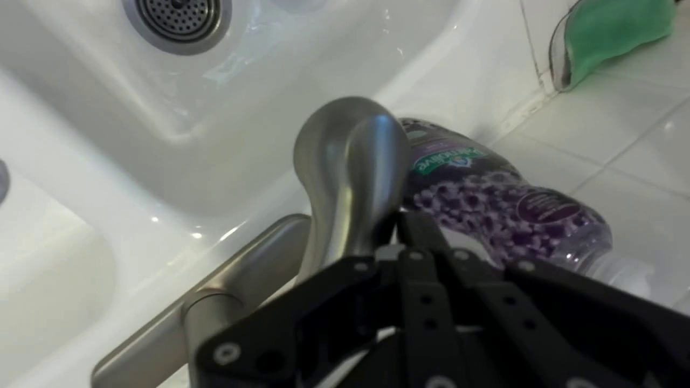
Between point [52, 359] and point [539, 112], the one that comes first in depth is point [52, 359].
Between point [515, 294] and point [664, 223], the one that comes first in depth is point [515, 294].
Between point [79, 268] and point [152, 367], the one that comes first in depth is point [152, 367].
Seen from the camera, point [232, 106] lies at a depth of 0.506 metres.
